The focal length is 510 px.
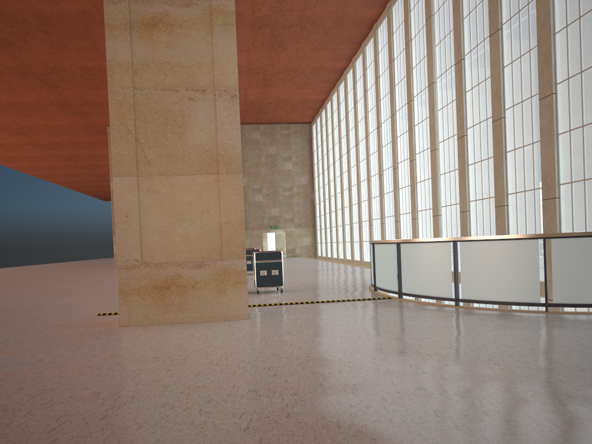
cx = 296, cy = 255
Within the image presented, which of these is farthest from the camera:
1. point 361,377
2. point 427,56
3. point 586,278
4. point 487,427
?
point 427,56

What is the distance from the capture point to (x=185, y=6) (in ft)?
39.7

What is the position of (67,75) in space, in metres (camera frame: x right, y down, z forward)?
(-20.02, -15.77, 44.79)

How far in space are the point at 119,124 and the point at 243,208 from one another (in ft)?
11.3

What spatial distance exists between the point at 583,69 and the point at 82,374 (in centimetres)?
1649

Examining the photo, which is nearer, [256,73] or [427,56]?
[427,56]

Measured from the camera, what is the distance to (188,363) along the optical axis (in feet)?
25.9

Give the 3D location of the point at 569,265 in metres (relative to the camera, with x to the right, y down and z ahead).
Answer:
(5.98, 0.22, 11.18)

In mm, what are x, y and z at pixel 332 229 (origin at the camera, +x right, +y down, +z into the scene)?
(3989, -2905, 56473)

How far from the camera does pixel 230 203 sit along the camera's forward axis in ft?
40.3

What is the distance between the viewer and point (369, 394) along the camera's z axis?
5.93m

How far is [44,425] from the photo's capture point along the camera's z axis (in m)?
5.33

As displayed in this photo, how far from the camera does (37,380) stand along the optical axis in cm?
728

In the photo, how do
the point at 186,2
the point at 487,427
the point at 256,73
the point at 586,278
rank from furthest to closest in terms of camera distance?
the point at 256,73 > the point at 186,2 > the point at 586,278 > the point at 487,427

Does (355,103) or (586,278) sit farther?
(355,103)

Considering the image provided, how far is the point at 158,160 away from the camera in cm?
1210

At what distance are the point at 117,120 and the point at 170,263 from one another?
140 inches

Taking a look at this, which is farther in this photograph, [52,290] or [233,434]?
[52,290]

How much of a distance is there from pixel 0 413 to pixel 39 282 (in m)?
29.8

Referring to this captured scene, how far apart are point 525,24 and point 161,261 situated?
15934 mm

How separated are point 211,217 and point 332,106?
4351 centimetres

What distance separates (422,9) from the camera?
2840cm

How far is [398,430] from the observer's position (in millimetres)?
4780
